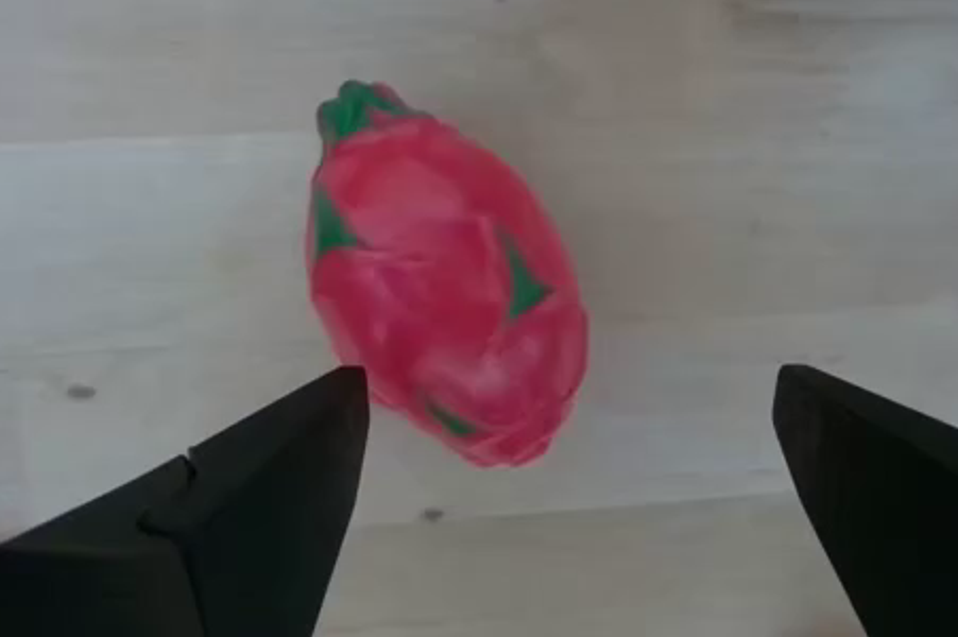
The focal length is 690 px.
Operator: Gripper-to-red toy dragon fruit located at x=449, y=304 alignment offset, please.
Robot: Left by 21 millimeters, up by 14 millimeters
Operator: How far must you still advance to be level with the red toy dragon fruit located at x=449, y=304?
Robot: Around 8 millimeters
